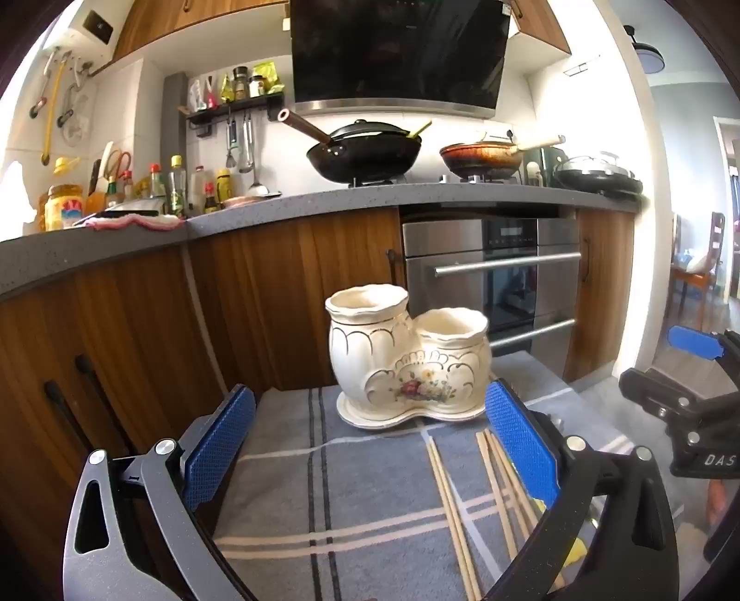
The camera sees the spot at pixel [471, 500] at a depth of 19.8 cm.
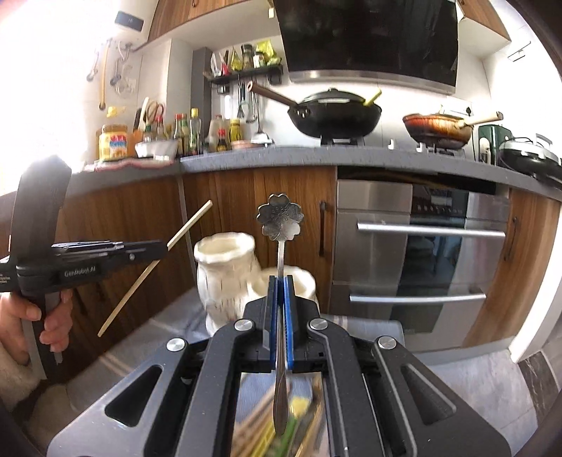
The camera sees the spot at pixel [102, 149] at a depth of 66.0 cm.
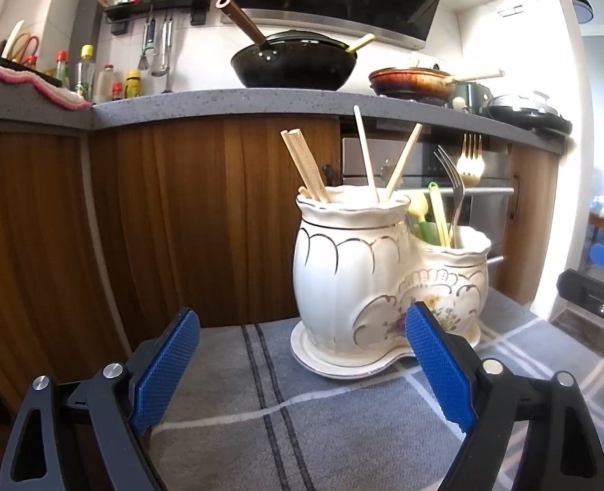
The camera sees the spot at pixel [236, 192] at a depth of 49.4 cm.
